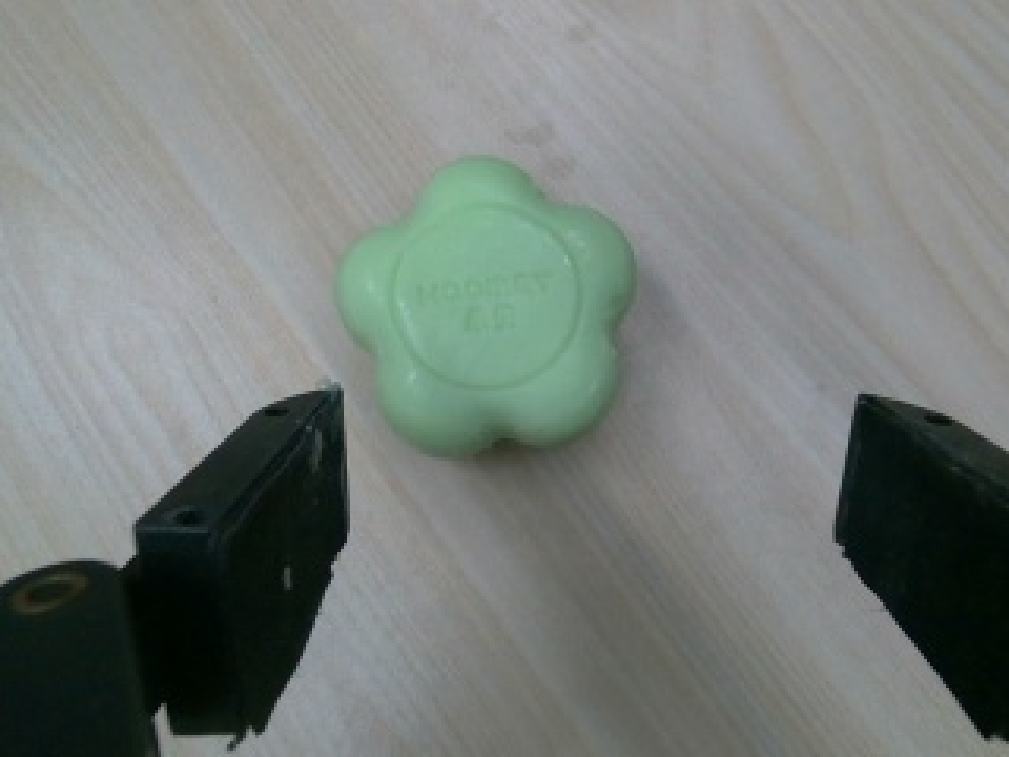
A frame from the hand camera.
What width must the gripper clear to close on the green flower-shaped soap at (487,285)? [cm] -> 6.0
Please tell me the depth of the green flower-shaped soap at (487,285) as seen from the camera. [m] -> 0.139
